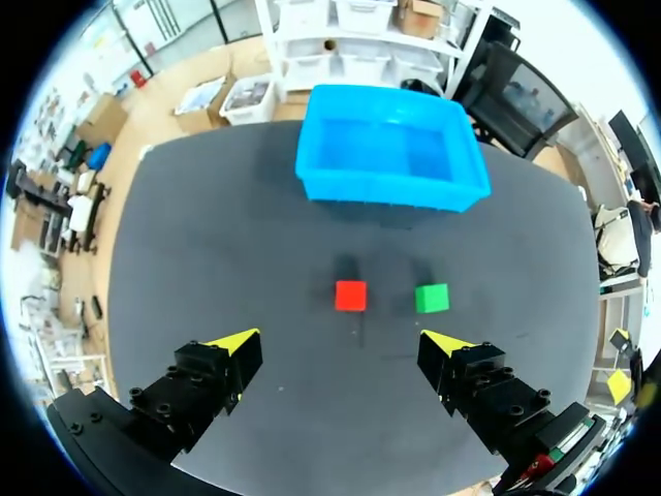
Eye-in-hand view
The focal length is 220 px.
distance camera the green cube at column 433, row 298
22.6 centimetres
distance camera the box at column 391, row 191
24.1 centimetres
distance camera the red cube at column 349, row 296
22.5 centimetres
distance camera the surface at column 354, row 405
22.5 centimetres
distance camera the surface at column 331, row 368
23.5 centimetres
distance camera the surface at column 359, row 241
26.8 centimetres
